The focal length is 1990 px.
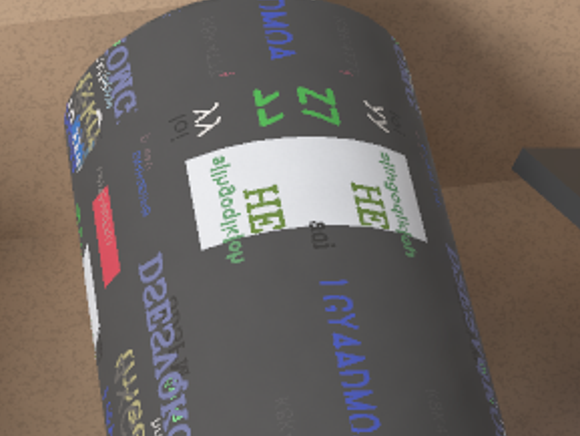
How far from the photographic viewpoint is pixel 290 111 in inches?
16.08

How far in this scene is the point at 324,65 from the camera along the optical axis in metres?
0.418

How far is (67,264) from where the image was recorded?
51.1cm

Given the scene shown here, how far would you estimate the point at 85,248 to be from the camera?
16.79 inches

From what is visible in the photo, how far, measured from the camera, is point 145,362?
0.392 metres

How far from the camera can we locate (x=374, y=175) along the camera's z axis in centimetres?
40.7
